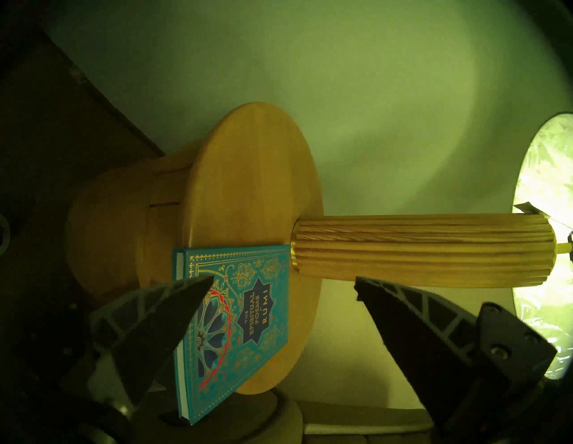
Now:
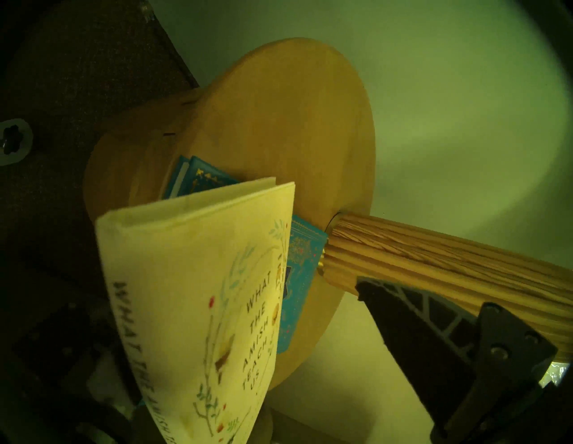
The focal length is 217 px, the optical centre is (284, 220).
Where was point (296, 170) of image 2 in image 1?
[258, 204]
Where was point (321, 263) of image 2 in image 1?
[295, 263]
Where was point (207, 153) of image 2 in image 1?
[201, 221]
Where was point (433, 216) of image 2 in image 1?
[377, 193]
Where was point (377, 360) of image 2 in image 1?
[370, 327]
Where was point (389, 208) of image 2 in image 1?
[339, 196]
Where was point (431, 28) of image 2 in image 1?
[336, 46]
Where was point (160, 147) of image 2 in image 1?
[151, 216]
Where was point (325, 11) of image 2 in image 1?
[243, 50]
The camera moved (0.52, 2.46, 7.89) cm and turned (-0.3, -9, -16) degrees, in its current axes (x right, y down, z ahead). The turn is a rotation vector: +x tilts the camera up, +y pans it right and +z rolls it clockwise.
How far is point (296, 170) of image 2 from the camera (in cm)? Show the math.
In image 1: (258, 204)
Lens distortion: small
Without the rotation = (258, 204) rotated by (0.3, 9, 16) degrees = (297, 201)
Shift in y = 201 - 170 = 31 px
Pixels from centre = 201 - 220 = -19 px
Depth = (focal length × move down - pixels from centre × move ahead) / shift = (217 × 2.46 - (-19) × 7.89) / 31 = (533.82 - (-149.91)) / 31 = 683.73 / 31 = 22.1 cm
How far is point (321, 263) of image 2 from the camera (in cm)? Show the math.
In image 1: (295, 263)
Lens distortion: small
Without the rotation = (295, 263) rotated by (0.3, 9, 16) degrees = (317, 269)
Shift in y = 269 - 263 = 6 px, too small to triangulate
Depth ≈ 31.4 cm
